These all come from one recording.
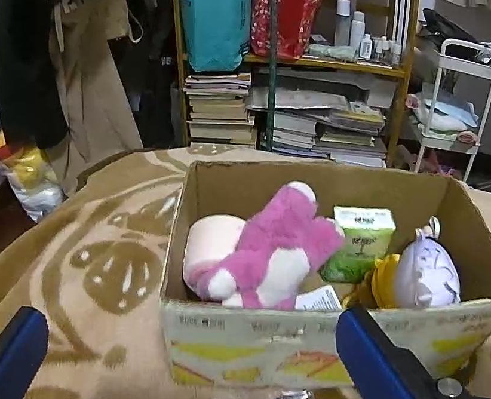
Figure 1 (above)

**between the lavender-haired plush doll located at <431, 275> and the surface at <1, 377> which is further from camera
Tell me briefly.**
Probably the lavender-haired plush doll located at <431, 275>.

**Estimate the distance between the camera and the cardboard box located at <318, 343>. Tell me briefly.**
20.6 centimetres from the camera.

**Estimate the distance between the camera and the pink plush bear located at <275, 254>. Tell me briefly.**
Estimated at 23.0 centimetres.

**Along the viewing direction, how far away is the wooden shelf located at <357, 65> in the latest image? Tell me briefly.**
98.8 centimetres from the camera.

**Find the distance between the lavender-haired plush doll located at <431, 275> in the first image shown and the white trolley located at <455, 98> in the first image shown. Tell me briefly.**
roughly 102.3 centimetres

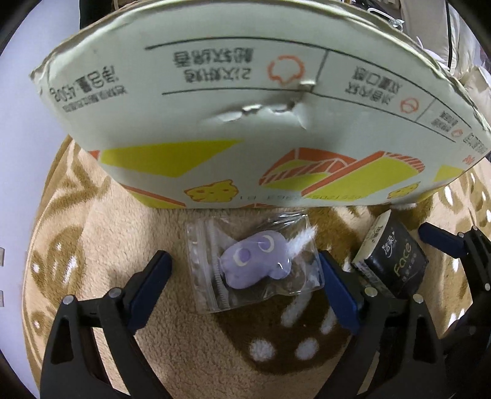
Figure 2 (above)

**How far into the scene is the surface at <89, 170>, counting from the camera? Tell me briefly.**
Estimated at 12.1 centimetres.

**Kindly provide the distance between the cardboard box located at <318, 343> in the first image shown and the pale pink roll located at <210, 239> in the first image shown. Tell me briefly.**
roughly 11.0 centimetres

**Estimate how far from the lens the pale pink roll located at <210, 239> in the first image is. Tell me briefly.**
It's 26.9 centimetres away.

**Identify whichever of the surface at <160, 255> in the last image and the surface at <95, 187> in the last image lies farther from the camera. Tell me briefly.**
Looks like the surface at <95, 187> in the last image.

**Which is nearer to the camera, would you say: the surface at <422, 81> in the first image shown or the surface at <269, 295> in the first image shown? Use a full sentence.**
The surface at <269, 295> in the first image shown is nearer the lens.

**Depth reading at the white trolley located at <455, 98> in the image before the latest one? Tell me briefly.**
I'd say 100.0 centimetres.

